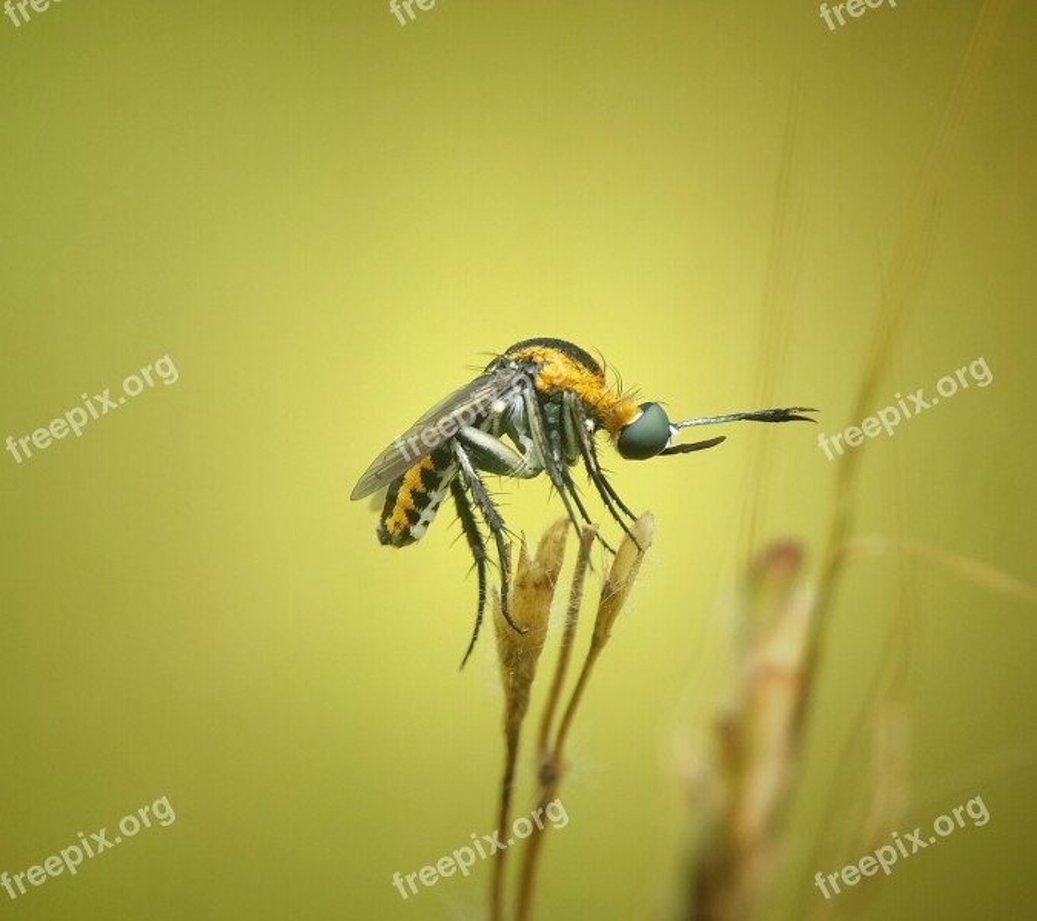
The fly — how long is it? Answer in a sentence. At its longest, the fly measures roughly 11mm.
